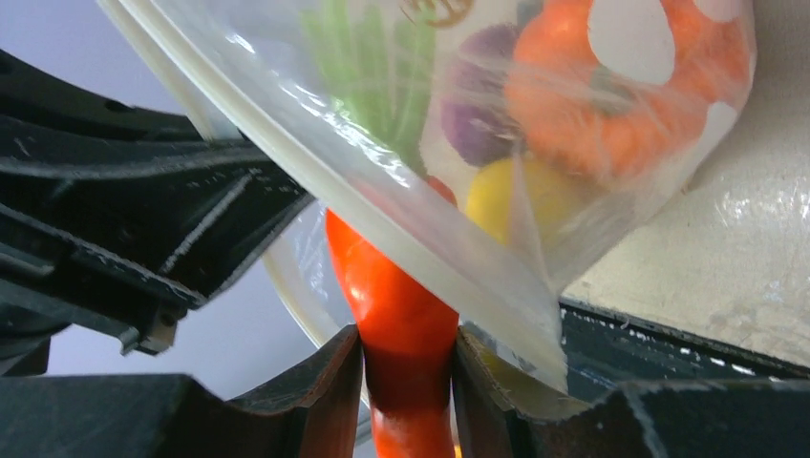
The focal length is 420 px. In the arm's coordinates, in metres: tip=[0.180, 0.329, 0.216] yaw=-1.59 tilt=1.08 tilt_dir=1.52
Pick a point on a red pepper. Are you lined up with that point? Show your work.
Red pepper: pixel (406, 320)
Where the gripper would land if lowered vertically: (740, 183)
Offset right in the picture ≈ 0.014 m (measured parallel to the ground, though from here the point appears left of the landing spot)
Offset up in the picture ≈ 0.029 m (measured parallel to the ground, though from here the point appears below the landing spot)
Picture right, in the arm's axes = (cos(yaw), sin(yaw)) = (cos(-1.59), sin(-1.59)) = (-0.019, -1.000)
Picture up, in the arm's axes = (-sin(yaw), cos(yaw)) = (1.000, -0.019)
Move = offset right · picture right + offset up · picture up = 0.014 · (-0.019, -1.000) + 0.029 · (1.000, -0.019) = (0.029, -0.015) m
Goal = tip + move = (0.180, 0.329) + (0.029, -0.015) = (0.209, 0.314) m
Distance to move = √(0.029² + (-0.015)²) = 0.033 m
Lined up (within 0.02 m)? 0.033 ≥ 0.02, so no
